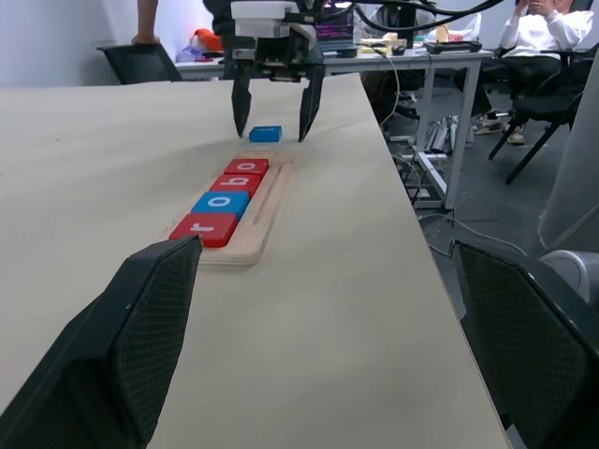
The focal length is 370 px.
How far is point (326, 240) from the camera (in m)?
0.201
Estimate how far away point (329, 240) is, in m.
0.200
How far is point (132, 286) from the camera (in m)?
0.067
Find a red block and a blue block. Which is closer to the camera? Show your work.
Red block: pixel (215, 228), depth ≈ 19.8 cm
Blue block: pixel (212, 201), depth ≈ 22.7 cm
Depths: 19.8 < 22.7
Closer: red block
